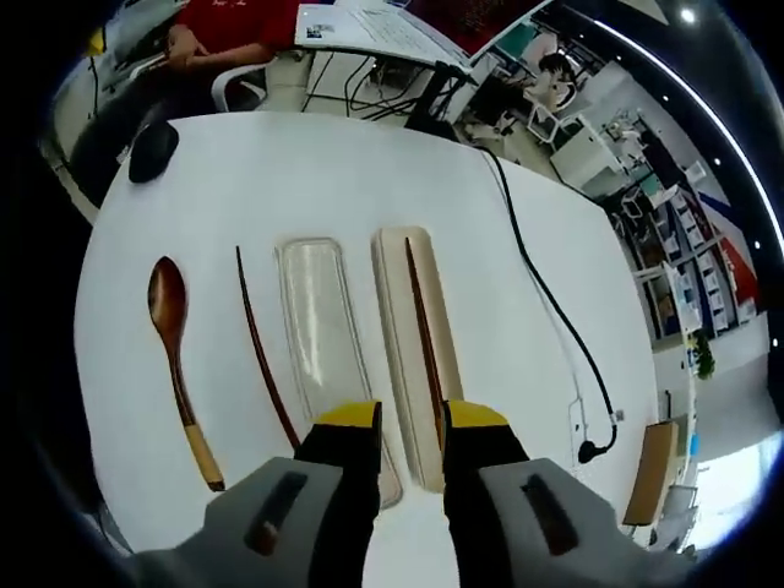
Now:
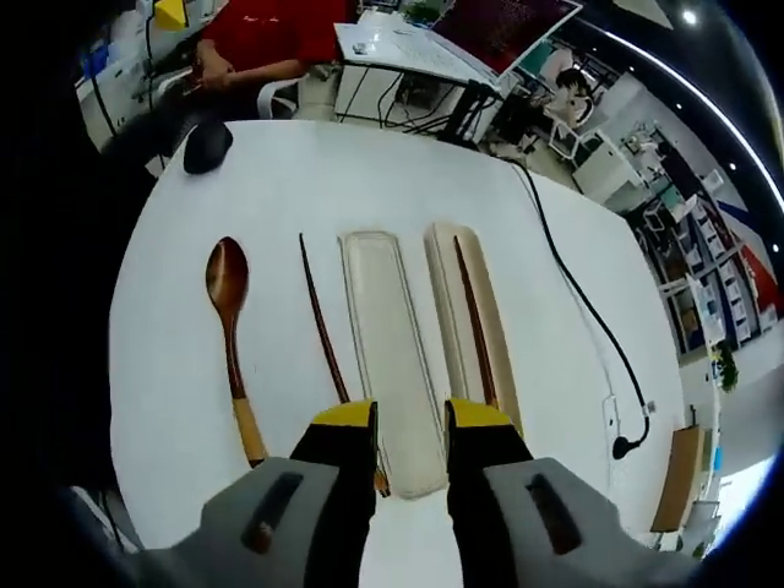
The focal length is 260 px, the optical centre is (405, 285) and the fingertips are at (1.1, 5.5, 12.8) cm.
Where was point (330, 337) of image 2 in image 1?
[267, 356]
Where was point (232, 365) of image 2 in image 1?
[178, 390]
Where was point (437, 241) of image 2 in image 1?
[383, 247]
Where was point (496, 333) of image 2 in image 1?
[445, 339]
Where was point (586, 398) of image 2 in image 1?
[550, 402]
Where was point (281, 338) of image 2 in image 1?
[220, 360]
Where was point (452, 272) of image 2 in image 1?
[399, 277]
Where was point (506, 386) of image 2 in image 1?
[454, 394]
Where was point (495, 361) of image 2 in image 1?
[443, 371]
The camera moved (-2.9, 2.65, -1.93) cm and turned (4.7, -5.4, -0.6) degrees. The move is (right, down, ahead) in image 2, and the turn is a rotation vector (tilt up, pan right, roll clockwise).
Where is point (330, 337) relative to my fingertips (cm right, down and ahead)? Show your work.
Match in image 1: (267, 356)
Lens distortion: too large to triangulate
Depth by eye ≈ 19.4 cm
Right of the camera ≈ -5.9 cm
Down from the camera ≈ 4.0 cm
From the fingertips = (right, down, depth) - fingertips = (-5.9, 4.0, 19.4) - (1.1, 5.5, 12.8) = (-7.0, -1.5, 6.6) cm
If I closed now, would that point be between the fingertips? no
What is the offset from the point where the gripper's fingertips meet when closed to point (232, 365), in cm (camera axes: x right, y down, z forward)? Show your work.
Match in image 1: (178, 390)
Lens distortion: too large to triangulate
Depth by eye ≈ 15.0 cm
Right of the camera ≈ -12.5 cm
Down from the camera ≈ 5.7 cm
From the fingertips = (right, down, depth) - fingertips = (-12.5, 5.7, 15.0) - (1.1, 5.5, 12.8) = (-13.6, 0.2, 2.2) cm
If I closed now, would that point be between the fingertips? no
